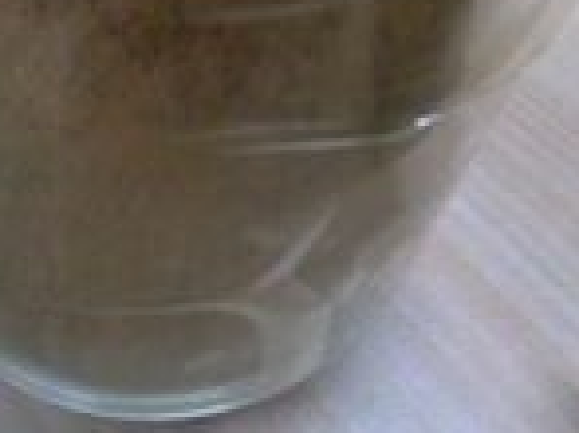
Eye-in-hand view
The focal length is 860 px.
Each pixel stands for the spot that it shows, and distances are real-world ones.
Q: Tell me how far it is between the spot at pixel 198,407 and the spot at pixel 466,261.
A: Around 1.9 in.
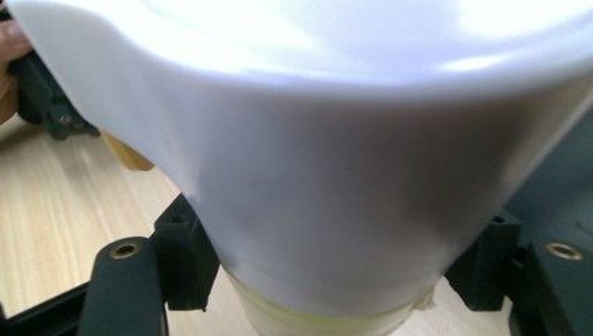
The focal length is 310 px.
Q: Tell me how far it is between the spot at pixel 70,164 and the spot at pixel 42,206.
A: Around 1.6 in.
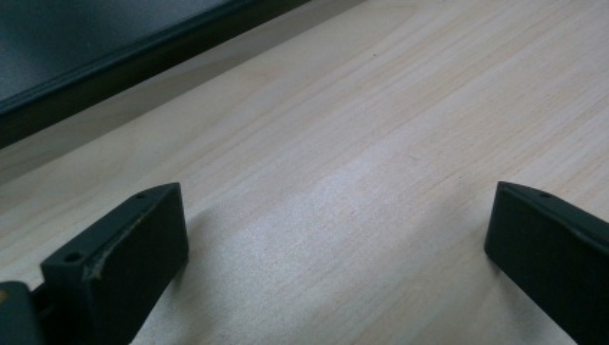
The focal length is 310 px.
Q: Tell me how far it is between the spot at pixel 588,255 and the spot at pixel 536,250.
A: Around 0.5 in.
